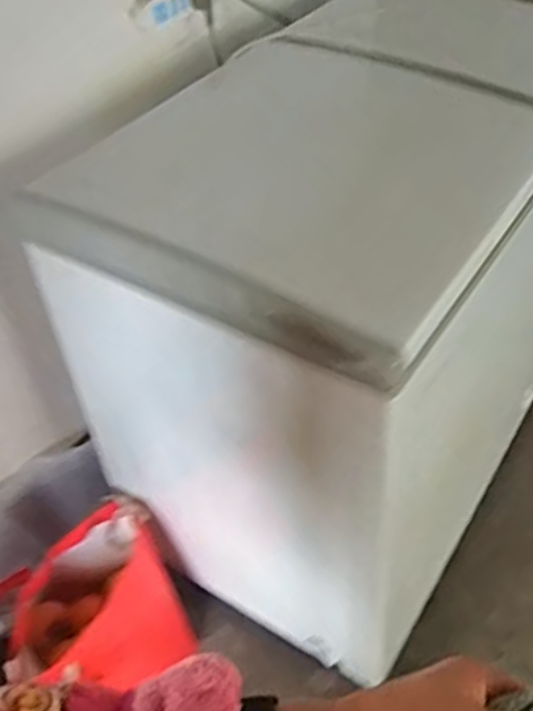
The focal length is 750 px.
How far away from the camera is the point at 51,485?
1475 mm

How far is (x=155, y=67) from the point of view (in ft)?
4.33

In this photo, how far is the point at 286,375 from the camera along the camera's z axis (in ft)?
3.99

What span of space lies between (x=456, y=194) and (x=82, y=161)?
0.64m

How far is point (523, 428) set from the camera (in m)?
1.71

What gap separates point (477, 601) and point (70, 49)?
4.113 ft

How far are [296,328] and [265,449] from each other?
0.53 m

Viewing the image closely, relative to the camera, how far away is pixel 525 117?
1216 millimetres

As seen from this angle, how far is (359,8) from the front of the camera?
56.48 inches

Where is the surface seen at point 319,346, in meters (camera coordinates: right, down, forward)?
(0.060, -0.012, 0.814)

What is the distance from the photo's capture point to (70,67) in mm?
1247

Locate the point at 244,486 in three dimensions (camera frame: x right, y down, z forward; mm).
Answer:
(-33, 223, 1343)

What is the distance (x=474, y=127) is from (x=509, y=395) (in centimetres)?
53.9

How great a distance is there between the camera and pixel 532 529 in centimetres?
156.9

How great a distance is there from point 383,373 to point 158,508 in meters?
0.74

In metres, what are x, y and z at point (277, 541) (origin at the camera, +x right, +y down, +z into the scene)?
(0.025, 0.324, 1.364)

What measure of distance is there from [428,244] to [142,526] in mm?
713

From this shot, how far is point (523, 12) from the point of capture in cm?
142.6
